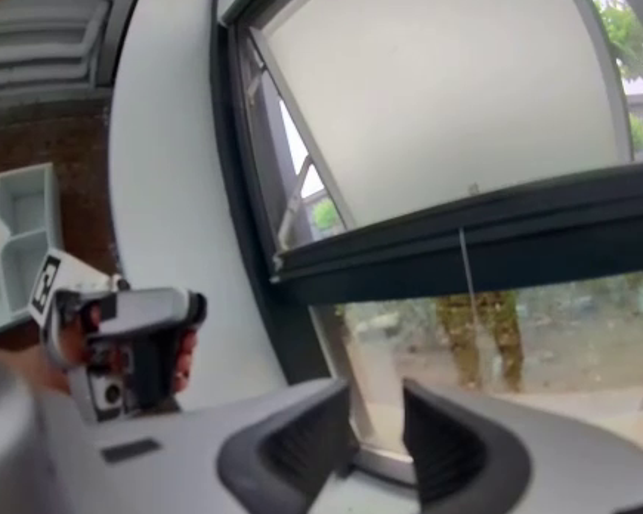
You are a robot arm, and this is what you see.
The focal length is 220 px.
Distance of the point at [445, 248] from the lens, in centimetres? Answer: That's 25.8 centimetres.
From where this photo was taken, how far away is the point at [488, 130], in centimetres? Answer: Somewhere near 38.8 centimetres.
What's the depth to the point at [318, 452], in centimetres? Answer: Roughly 7.8 centimetres.
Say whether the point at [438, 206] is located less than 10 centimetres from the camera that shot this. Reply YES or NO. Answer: NO.
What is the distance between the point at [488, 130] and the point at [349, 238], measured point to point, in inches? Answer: I get 16.8 inches.
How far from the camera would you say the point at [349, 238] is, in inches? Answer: The camera is 14.2 inches from the point at [349, 238].
